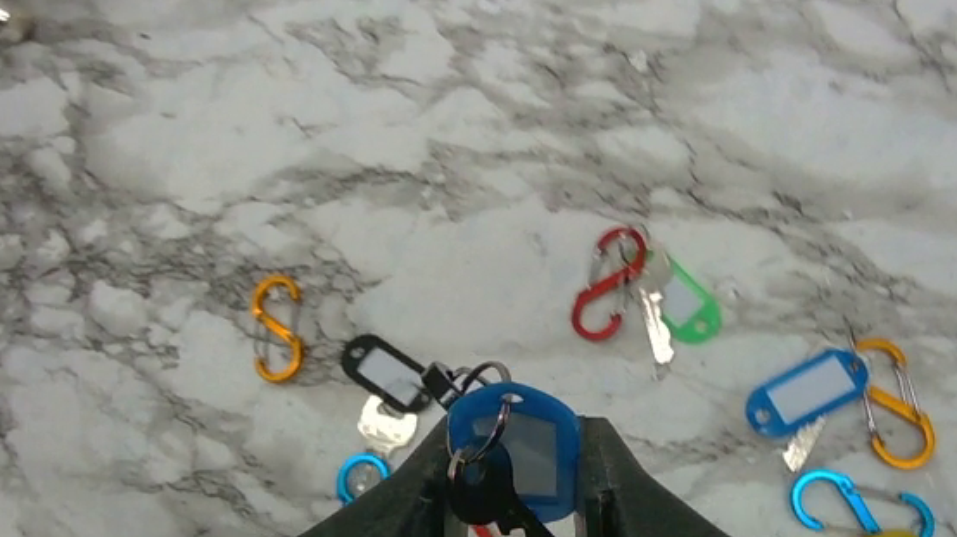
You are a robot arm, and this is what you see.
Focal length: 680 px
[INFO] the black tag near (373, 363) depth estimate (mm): 299
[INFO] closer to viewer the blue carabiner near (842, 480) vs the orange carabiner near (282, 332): blue carabiner
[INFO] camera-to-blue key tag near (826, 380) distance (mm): 262
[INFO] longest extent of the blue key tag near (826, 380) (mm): 49
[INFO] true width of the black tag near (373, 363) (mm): 21
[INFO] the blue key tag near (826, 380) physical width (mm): 20
